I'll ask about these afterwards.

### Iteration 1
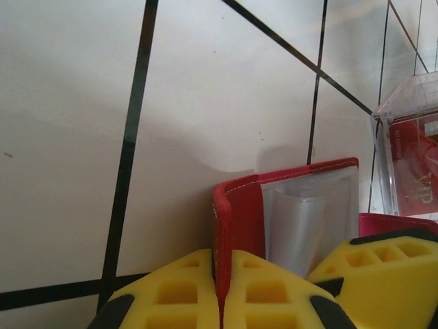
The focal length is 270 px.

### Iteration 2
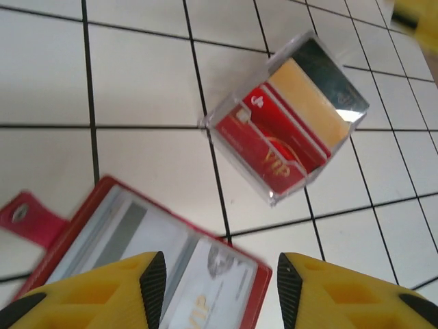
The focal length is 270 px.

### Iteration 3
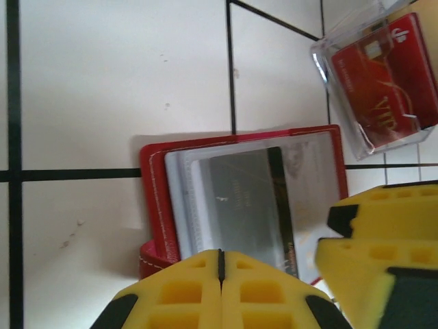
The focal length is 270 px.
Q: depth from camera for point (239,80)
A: 15.8 cm
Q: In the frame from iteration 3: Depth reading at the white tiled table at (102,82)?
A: 11.1 cm
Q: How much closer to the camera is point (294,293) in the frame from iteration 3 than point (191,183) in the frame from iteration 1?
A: 2.9 cm
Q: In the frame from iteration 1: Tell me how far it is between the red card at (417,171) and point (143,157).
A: 22.6 cm
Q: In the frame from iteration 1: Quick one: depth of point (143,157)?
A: 8.0 cm
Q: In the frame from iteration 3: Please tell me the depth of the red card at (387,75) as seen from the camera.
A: 19.8 cm
